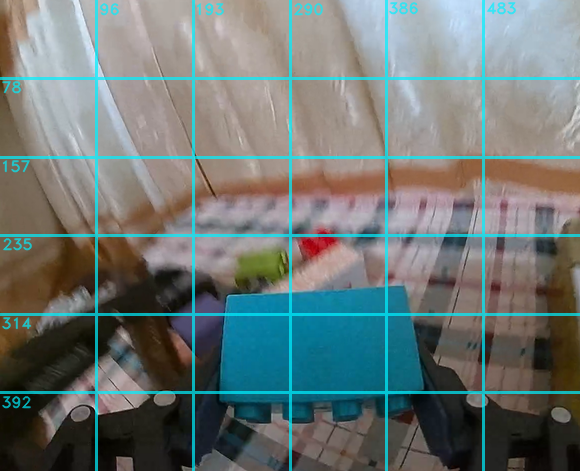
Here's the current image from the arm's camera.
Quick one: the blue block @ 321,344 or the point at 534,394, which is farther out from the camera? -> The point at 534,394.
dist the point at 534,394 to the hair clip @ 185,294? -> 28.0cm.
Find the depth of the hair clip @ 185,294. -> 26.9cm.
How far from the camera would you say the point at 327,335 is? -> 8.9cm.
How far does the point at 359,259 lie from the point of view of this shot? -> 20.2cm.
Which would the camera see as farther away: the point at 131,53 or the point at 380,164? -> The point at 131,53.
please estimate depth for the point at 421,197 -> 30.6cm.
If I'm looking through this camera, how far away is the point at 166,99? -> 43.5cm.
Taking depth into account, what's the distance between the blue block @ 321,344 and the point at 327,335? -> 0.4cm.
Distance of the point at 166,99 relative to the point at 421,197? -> 40.6cm.
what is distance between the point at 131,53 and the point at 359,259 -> 48.0cm.
